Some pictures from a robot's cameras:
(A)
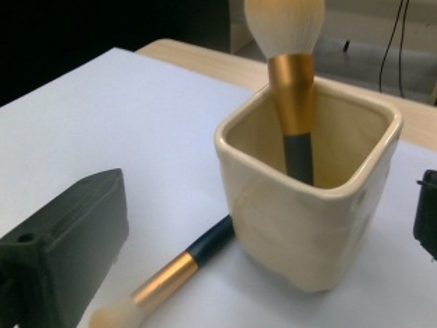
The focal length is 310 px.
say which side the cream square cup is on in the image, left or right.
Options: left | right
right
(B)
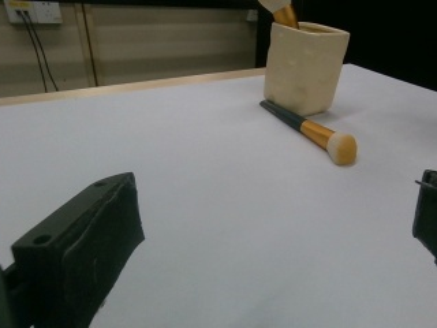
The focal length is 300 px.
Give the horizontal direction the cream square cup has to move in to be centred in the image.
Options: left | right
left
